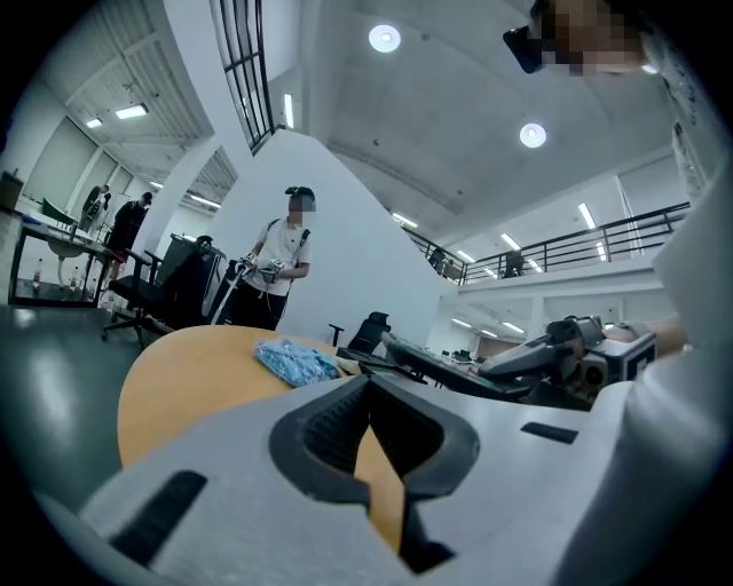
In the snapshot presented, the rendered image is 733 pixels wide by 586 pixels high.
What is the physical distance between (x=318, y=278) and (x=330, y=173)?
5.845 feet

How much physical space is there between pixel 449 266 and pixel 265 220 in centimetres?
493.1

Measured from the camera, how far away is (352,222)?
257.6 cm

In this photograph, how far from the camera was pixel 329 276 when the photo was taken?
2.412 m

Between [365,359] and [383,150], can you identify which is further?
[383,150]

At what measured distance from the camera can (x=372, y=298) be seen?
8.598ft

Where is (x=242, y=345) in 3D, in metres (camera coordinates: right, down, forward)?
(-0.371, 0.158, 0.433)

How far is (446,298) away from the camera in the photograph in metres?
4.889

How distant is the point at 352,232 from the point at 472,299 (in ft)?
12.020

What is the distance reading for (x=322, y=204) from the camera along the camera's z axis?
7.968ft

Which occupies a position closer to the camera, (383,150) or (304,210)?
(304,210)

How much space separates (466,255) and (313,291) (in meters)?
6.619

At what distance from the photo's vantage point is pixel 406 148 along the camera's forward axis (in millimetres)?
4046

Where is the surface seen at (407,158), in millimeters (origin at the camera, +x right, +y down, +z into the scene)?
(1169, -3996, 4353)

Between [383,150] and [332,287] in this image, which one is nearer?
[332,287]

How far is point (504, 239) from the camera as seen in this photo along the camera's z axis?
4.995 meters

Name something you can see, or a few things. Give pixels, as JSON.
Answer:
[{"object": "calculator", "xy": [441, 365]}]

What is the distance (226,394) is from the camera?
217 millimetres
